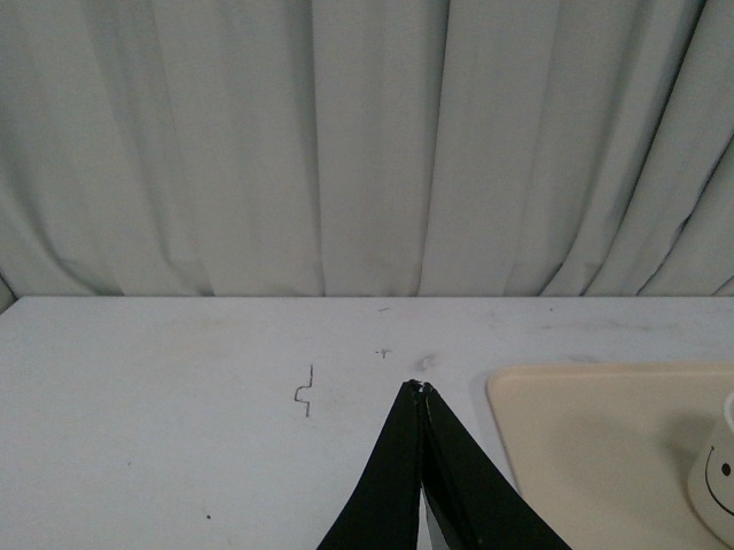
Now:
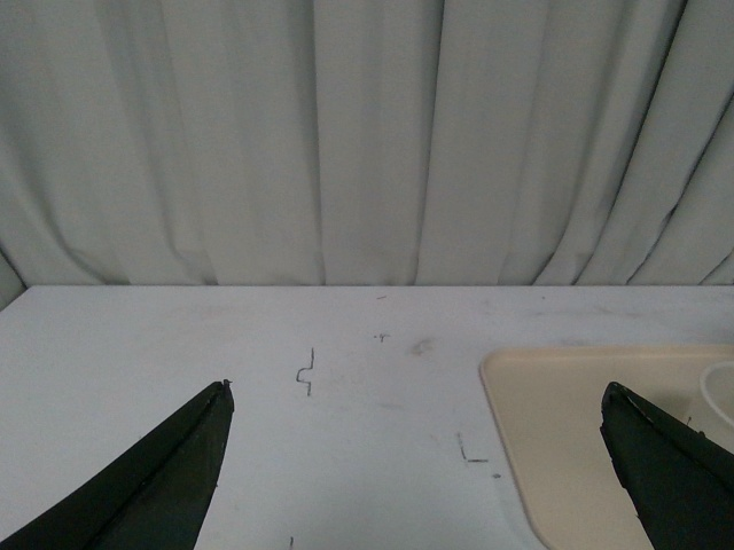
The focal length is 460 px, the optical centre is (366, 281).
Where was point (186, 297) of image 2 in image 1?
[181, 309]
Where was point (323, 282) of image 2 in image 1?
[323, 293]
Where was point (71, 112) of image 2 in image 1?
[59, 119]
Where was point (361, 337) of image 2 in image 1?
[362, 352]
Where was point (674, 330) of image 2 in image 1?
[689, 345]
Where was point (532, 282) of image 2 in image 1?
[539, 293]
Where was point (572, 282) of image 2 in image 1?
[581, 293]
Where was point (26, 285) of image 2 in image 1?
[17, 296]
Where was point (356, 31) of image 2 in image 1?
[357, 33]
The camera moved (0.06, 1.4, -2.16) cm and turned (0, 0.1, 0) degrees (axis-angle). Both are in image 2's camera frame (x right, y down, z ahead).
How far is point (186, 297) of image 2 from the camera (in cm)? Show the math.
Match in image 1: (181, 309)
Lens distortion: small
Corrected for the turn = (181, 309) rotated by (0, -0.1, 0) degrees = (180, 309)
Shift in y = 309 - 297 = 12 px
Pixels from centre = 309 - 281 = 28 px
Depth = (focal length · move down - pixels from centre · move ahead) / shift = (460 · 1.4 - 28 · (-2.16)) / 12 = (644 - (-60.48)) / 12 = 704.48 / 12 = 58.7 cm
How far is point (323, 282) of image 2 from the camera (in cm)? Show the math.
Match in image 1: (323, 293)
Lens distortion: small
Corrected for the turn = (323, 293) rotated by (0, -0.1, 0) degrees = (322, 293)
Shift in y = 293 - 282 = 11 px
Pixels from centre = 293 - 281 = 12 px
Depth = (focal length · move down - pixels from centre · move ahead) / shift = (460 · 1.4 - 12 · (-2.16)) / 11 = (644 - (-25.92)) / 11 = 669.92 / 11 = 60.9 cm
